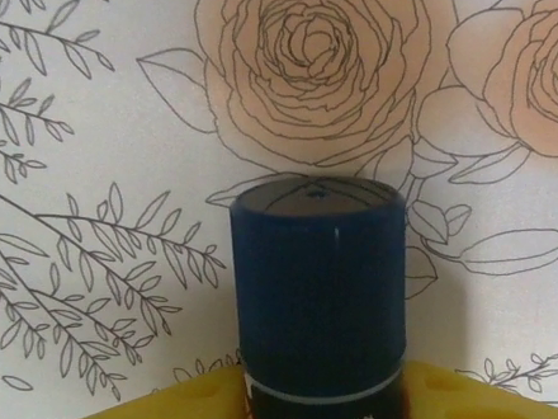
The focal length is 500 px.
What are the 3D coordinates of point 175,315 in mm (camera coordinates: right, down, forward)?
(-19, 19, 92)

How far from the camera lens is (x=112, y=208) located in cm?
8.7

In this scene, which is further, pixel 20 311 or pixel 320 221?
pixel 20 311

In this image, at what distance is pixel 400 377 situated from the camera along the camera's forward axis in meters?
0.08

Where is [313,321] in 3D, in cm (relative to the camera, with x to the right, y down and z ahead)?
(0.5, 1.5, 6.4)

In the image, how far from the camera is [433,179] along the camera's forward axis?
0.08 metres

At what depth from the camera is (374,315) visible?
65 millimetres

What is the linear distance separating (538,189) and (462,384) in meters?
0.04

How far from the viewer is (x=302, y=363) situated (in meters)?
0.07

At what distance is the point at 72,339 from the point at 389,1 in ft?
0.27

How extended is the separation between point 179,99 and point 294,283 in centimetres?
3.7

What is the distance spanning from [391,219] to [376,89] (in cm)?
2.5

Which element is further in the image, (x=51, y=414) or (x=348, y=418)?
(x=51, y=414)

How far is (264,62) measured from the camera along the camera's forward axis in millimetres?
79

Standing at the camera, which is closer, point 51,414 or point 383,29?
point 383,29

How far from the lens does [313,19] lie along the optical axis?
76 mm

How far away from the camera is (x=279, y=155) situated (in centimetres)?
8.3
